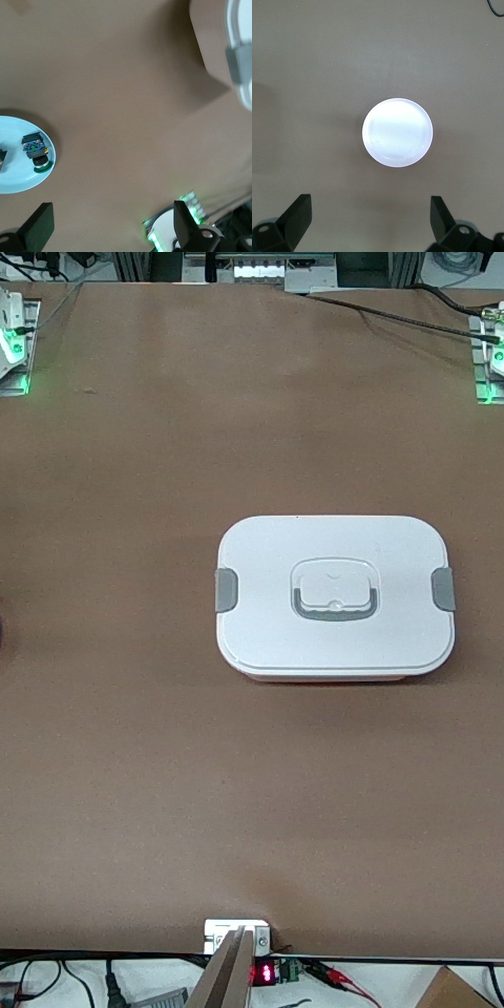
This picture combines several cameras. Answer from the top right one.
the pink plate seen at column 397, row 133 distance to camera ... 54.9cm
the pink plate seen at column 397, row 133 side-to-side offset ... right 4.4cm
